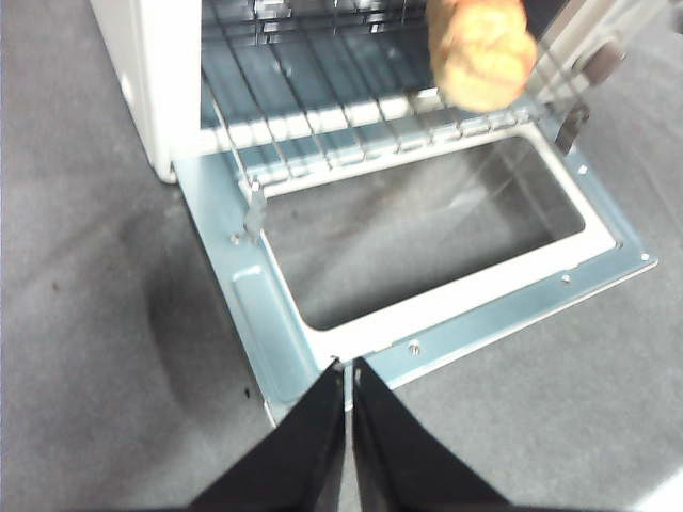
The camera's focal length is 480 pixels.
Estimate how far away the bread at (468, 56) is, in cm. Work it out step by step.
Physical size ~ 6.6 cm
Opposite edges: (430, 56), (537, 56)
Apparent size = 537 - 430 = 107 px
Depth = focal length * physical size / apparent size = 480 * 6.6 / 107 = 29.6 cm
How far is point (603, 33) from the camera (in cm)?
35.7
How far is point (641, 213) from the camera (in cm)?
43.3
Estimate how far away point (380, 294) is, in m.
0.323
